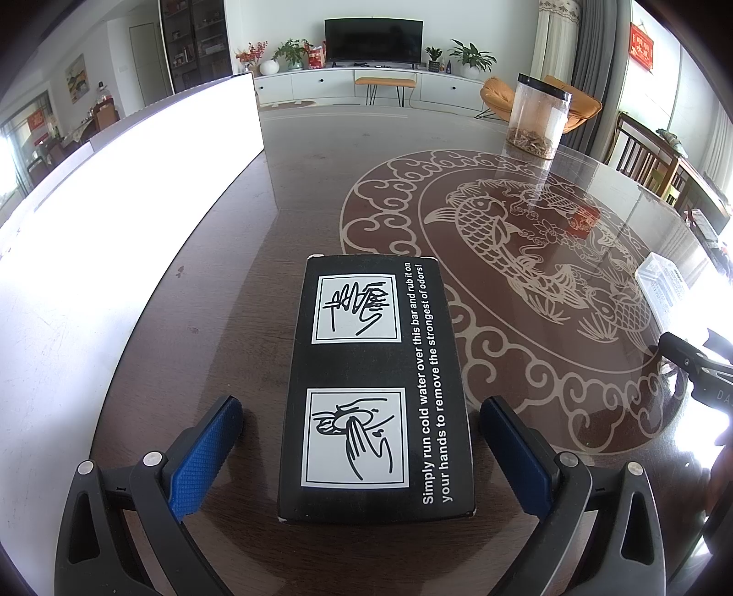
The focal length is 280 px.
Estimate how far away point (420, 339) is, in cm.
9.3
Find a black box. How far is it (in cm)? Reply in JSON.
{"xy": [378, 444], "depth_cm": 7.5}
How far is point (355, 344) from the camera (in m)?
0.093
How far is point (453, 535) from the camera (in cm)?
8.2
